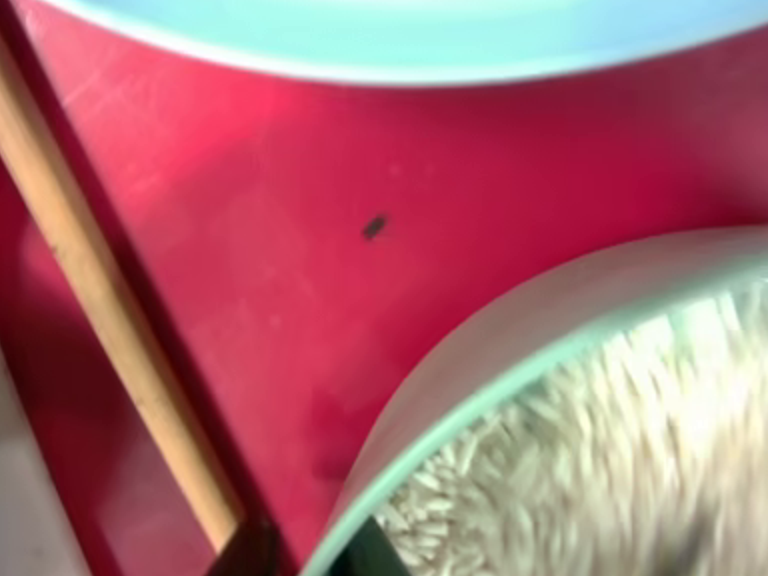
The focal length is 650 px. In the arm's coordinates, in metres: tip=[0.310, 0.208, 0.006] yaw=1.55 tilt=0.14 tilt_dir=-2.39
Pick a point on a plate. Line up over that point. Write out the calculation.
Plate: at (359, 15)
Going straight down, the gripper lands at: (313, 485)
Error right in the picture ≈ 0.006 m
Error up in the picture ≈ 0.071 m
Picture right, in the arm's axes = (cos(yaw), sin(yaw)) = (cos(1.55), sin(1.55)) = (0.021, 1.000)
Picture up, in the arm's axes = (-sin(yaw), cos(yaw)) = (-1.000, 0.021)
Move = error right × picture right + error up × picture up = 0.006 × (0.021, 1.000) + 0.071 × (-1.000, 0.021) = (-0.071, 0.007) m
Target = tip + move = (0.310, 0.208) + (-0.071, 0.007) = (0.239, 0.215) m
Length of the move = √((-0.071)² + 0.007²) = 0.071 m
Lined up already (within 0.02 m)? 0.071 ≥ 0.02, so no
